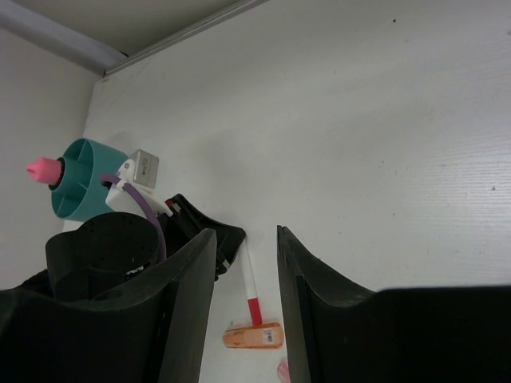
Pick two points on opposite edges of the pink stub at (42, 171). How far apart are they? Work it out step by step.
Actual size ≈ 4.0 cm
Edge pixels: (40, 182), (46, 158)
Size in the image = sqrt((46 - 40)^2 + (182 - 158)^2) = 25 px
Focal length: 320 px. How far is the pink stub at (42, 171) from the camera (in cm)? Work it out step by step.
Depth = focal length * actual size / size in the image = 320 * 4.0 / 25 = 51.2 cm
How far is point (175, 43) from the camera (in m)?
0.633
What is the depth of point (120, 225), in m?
0.229
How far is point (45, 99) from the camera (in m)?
0.740
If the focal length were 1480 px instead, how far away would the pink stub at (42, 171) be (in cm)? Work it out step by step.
Depth = focal length * actual size / size in the image = 1480 * 4.0 / 25 = 236.8 cm
